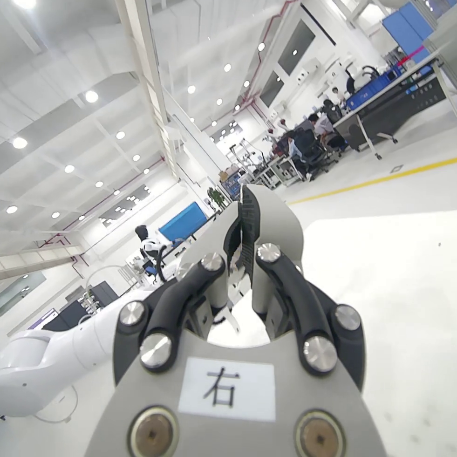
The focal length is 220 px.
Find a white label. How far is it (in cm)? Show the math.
Pixel: (215, 387)
Opposite edges: (182, 385), (275, 393)
Size in the image = √((275 - 182)² + (393 - 385)²) = 93 px
True size ≈ 2.2 cm
Distance = focal length · true size / size in the image = 220 · 2.2 / 93 = 5.2 cm
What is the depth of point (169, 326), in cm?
6.3
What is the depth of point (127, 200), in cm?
597.9
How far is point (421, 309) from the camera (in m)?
0.243
